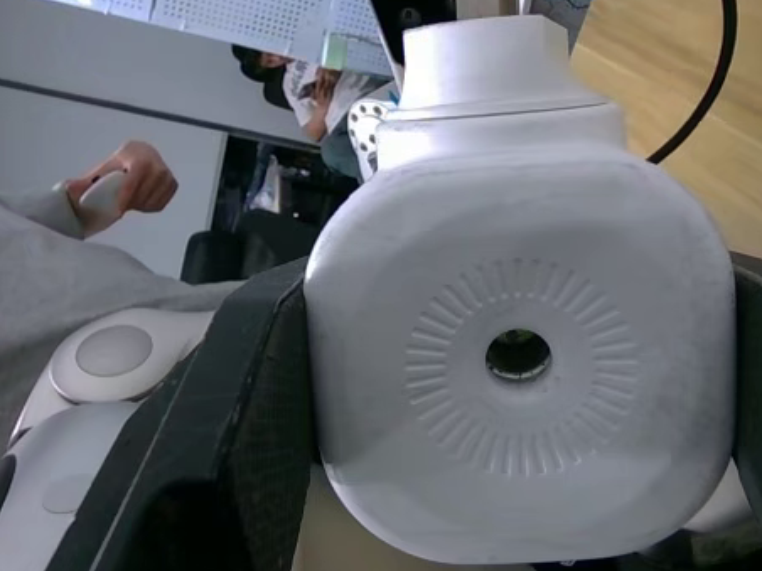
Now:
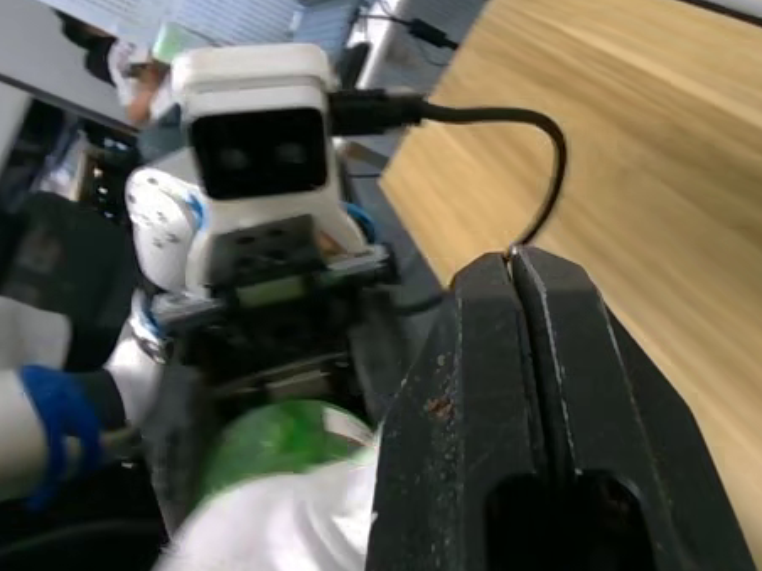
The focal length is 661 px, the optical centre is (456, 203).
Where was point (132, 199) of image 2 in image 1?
[347, 132]
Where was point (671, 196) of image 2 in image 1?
out of view
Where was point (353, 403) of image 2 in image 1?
hidden
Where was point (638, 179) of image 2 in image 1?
out of view
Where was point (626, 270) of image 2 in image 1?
out of view
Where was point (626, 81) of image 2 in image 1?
out of view
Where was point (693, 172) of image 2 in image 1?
out of view
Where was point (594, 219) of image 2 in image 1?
out of view
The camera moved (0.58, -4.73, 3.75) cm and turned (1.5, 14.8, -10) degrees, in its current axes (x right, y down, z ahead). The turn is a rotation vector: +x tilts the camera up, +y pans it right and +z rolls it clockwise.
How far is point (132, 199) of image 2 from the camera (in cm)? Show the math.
Same point in image 1: (347, 132)
Lens distortion: small
With the camera's turn undone = (347, 132) rotated by (-1.5, -14.8, 10) degrees = (175, 110)
Parallax in y = 110 - 199 = -89 px
Pixels from centre = 110 - 203 = -93 px
Depth = (focal length · move down - pixels from centre · move ahead) / parallax = (661 · (-4.73) - (-93) · 3.75) / (-89) = (-3126.53 - (-348.75)) / (-89) = -2777.78 / (-89) = 31.2 cm
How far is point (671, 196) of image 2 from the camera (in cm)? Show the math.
Same point in image 1: out of view, so can't triangulate
Depth by eye ≈ 40.4 cm
